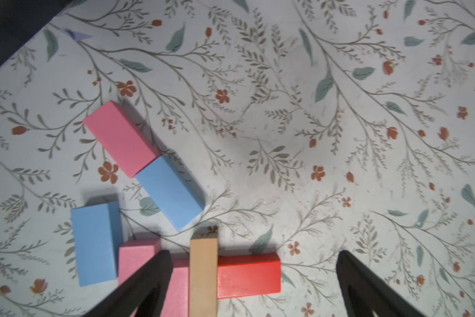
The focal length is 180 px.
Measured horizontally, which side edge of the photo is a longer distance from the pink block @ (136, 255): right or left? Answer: right
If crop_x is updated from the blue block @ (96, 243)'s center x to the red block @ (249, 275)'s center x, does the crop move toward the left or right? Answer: right
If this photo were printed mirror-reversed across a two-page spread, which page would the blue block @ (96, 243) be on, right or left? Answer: right
